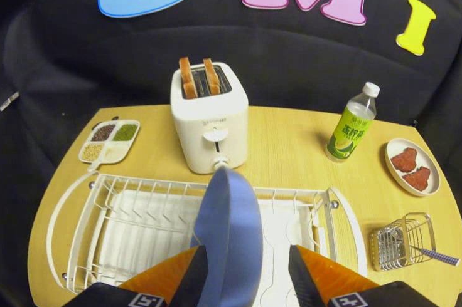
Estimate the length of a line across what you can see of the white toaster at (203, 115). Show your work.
Real span ≈ 11.7 cm
Edges: (172, 115), (248, 115)
Apparent span = 248 − 172 = 76 px
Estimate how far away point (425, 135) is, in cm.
73.9
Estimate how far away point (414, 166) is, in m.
0.442
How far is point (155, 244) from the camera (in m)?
0.289
